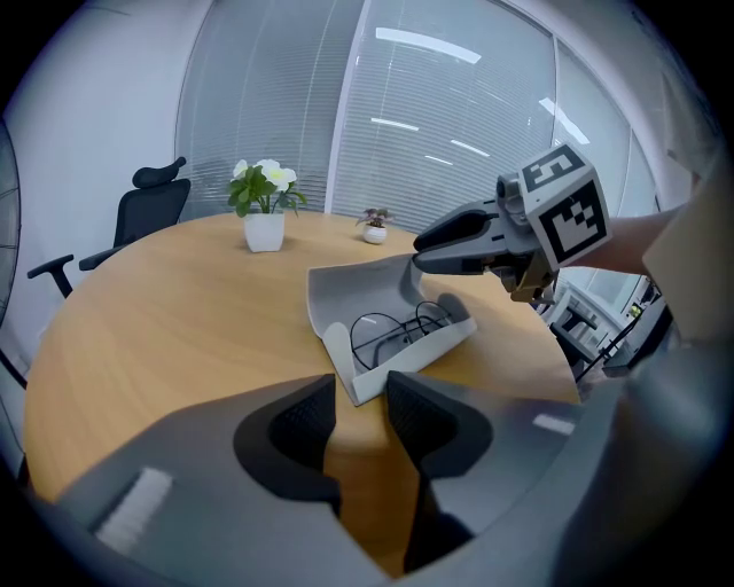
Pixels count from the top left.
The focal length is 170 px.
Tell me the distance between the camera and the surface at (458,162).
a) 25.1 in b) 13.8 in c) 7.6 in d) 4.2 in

a

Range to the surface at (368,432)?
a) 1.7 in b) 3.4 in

b

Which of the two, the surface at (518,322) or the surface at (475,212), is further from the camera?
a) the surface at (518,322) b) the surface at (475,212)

a

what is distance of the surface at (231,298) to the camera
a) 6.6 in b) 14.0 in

a

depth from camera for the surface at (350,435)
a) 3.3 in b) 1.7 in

a

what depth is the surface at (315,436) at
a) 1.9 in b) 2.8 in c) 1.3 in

b

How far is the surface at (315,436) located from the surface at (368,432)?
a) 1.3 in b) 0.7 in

a

